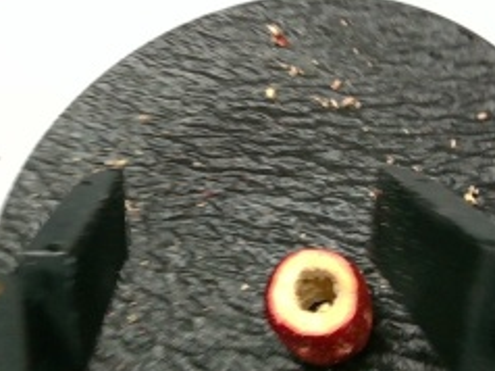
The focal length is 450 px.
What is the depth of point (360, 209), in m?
0.154
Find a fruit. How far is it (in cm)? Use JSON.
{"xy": [319, 307], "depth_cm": 12.6}
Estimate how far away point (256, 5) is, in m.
0.221
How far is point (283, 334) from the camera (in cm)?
12.2
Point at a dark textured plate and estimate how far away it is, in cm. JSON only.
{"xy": [252, 165], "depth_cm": 18.2}
